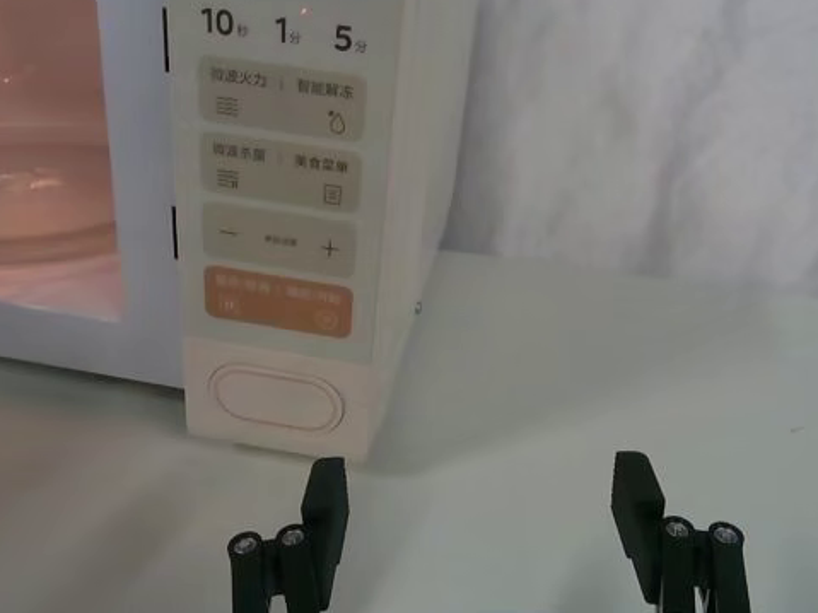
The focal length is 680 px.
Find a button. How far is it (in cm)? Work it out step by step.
Pixel: (272, 400)
Endpoints: (210, 388), (343, 410)
Span in the image = √((343 - 210)² + (410 - 388)²) = 135 px
True span ≈ 5.7 cm
Depth = focal length × true span / span in the image = 680 × 5.7 / 135 = 28.7 cm
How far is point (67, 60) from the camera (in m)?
0.527
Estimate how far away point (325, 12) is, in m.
0.215
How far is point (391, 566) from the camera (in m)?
0.260
